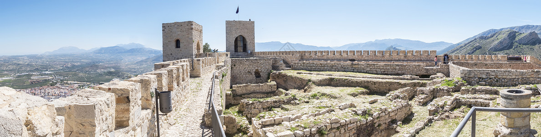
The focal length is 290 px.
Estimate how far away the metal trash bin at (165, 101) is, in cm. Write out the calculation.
Opposite edges: (164, 91), (166, 113)
True size ≈ 37.0 cm
Size in the image = sqrt((166 - 164)^2 + (113 - 91)^2) = 22 px
Distance = focal length * true size / size in the image = 290 * 37.0 / 22 = 487.7 cm
